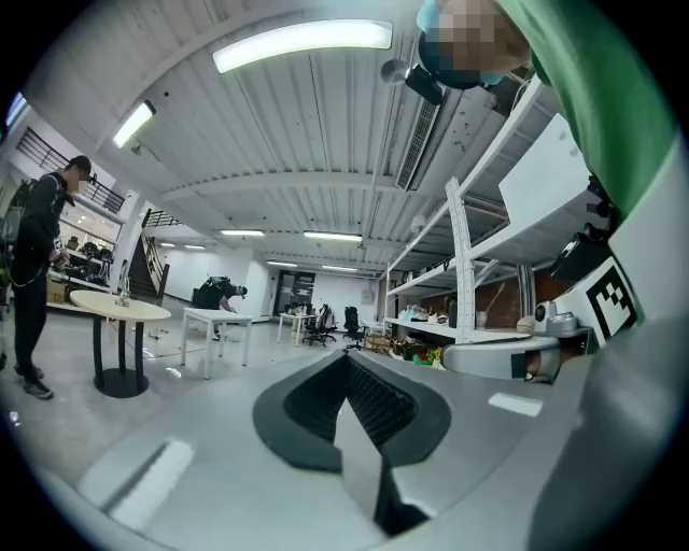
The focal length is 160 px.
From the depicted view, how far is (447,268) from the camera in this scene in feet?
3.069

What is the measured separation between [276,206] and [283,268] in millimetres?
3043

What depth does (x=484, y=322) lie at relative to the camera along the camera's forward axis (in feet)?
2.613

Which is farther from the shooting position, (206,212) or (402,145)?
(206,212)

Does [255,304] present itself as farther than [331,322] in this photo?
Yes

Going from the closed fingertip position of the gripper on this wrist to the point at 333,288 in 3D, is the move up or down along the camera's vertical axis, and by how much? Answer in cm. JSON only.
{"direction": "down", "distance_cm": 50.6}

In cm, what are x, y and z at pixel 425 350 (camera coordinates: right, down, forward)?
(92.6, 85.6, 157.6)

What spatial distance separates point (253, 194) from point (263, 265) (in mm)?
3447

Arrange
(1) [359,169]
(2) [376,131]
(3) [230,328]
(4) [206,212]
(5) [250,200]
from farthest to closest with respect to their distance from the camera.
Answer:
(3) [230,328] > (4) [206,212] > (5) [250,200] > (1) [359,169] > (2) [376,131]

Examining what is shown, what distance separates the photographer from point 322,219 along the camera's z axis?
3.358 metres

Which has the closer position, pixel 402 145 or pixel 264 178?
pixel 402 145

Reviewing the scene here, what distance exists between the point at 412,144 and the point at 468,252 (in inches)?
50.07

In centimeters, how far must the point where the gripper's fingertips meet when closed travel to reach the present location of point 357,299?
552.6

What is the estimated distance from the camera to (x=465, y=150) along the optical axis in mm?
1080

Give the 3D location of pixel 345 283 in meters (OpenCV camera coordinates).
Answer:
(0.115, 0.375, 5.634)

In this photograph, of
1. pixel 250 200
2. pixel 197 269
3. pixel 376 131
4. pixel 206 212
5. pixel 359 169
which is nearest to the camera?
pixel 376 131

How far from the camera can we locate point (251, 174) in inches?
83.83

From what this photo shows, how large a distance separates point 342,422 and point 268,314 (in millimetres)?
5197

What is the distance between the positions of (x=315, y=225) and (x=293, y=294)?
9.341ft

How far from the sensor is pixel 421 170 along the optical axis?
1.612 metres

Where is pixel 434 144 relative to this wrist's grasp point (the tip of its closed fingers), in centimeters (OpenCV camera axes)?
(92.3, -134.3, 113.8)

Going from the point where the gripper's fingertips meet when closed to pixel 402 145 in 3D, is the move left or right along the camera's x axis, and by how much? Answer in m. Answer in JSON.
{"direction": "right", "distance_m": 0.695}

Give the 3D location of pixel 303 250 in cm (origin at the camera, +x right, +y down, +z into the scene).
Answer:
(-128.0, -75.2, 526.8)

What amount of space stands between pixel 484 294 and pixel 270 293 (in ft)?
19.648

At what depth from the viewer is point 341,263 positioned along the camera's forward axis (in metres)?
5.479

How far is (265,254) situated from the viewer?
5650 mm

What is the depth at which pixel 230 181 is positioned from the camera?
214.5cm
